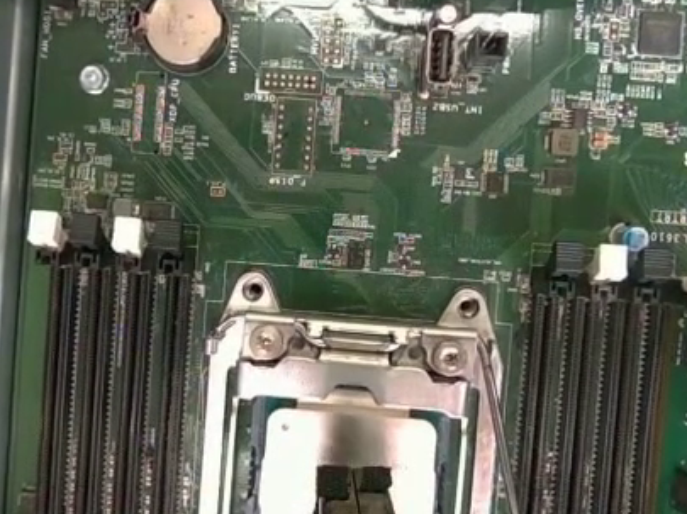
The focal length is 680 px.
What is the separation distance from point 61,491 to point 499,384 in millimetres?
118

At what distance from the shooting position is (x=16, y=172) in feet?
0.560

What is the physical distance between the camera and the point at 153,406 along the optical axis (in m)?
0.176

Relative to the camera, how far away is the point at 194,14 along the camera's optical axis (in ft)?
0.548

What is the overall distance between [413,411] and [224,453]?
0.164ft

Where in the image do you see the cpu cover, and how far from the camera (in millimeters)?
(355, 358), 170 millimeters

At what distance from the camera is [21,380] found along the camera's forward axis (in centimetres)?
17.4

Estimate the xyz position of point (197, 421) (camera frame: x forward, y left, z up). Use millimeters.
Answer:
(175, 38, -43)

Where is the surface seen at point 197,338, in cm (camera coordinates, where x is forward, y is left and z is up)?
(17.5, 3.8, -2.1)

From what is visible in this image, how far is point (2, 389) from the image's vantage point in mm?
172

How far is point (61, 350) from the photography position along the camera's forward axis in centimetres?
17.3

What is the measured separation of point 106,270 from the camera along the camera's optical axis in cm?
17.0

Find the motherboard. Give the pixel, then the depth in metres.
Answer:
(355, 129), 0.175 metres

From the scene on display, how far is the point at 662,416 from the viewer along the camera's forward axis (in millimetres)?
171

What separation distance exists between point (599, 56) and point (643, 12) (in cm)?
1.6

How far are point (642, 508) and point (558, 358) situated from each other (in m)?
0.043
